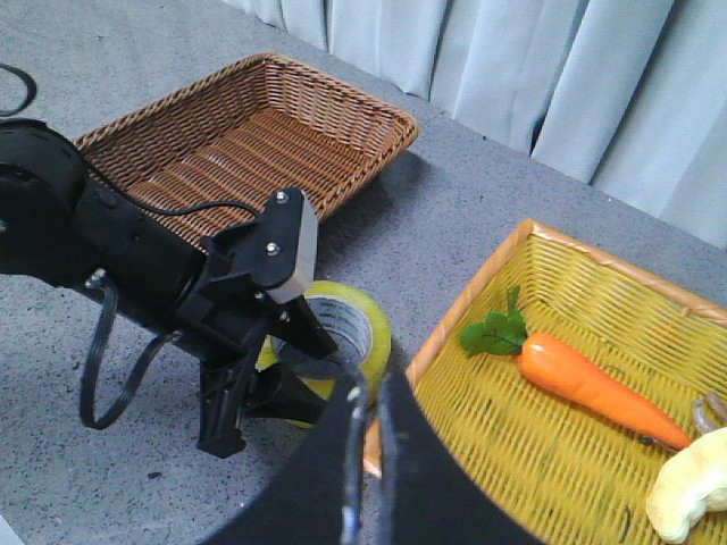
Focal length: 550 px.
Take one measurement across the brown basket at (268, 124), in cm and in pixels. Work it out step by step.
Real size ≈ 29.7 cm
Opposite edges: (111, 123), (408, 145)
Apparent size = √((408 - 111)² + (145 - 123)²) = 298 px
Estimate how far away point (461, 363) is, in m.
0.443
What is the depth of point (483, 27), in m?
0.613
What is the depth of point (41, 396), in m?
0.427
